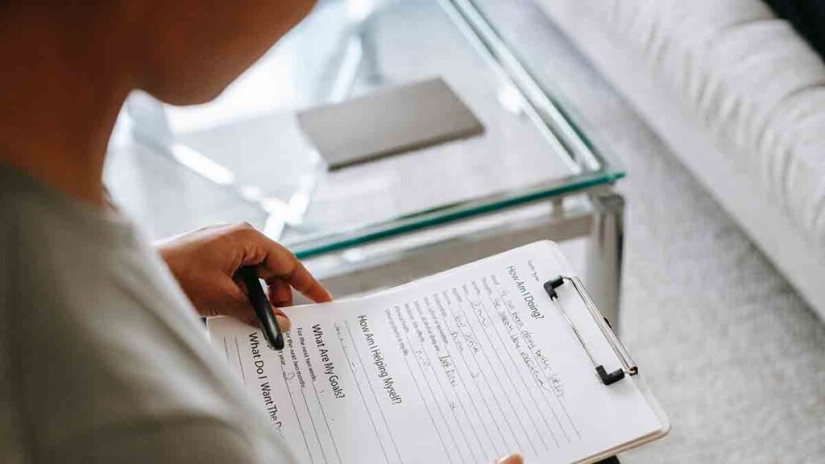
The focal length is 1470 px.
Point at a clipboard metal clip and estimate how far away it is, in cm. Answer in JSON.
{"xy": [603, 327], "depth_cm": 114.6}
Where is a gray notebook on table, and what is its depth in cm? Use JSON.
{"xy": [388, 122], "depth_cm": 172.9}
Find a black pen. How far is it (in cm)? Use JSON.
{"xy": [263, 308], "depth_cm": 115.2}
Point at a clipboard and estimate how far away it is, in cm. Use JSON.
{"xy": [599, 364], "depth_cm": 112.1}
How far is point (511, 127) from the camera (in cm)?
174.4
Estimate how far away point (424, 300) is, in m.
1.19
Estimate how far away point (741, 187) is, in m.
1.87
